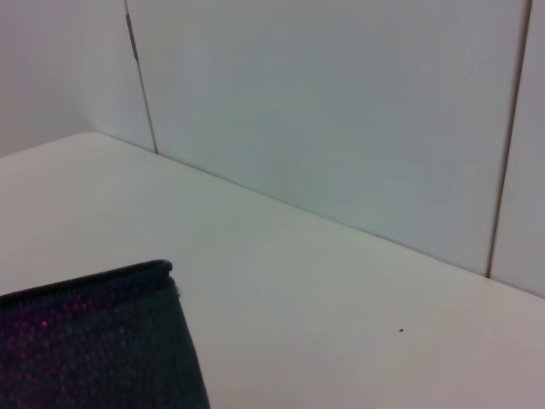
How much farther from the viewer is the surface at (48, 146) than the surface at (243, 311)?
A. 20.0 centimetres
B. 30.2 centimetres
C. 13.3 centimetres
B.

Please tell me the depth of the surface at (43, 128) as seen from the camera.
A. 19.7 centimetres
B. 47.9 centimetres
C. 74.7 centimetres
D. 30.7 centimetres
C.

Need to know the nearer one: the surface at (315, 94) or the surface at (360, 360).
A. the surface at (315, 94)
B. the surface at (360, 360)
B.

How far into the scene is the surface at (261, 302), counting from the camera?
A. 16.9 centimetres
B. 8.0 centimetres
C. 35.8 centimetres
C.

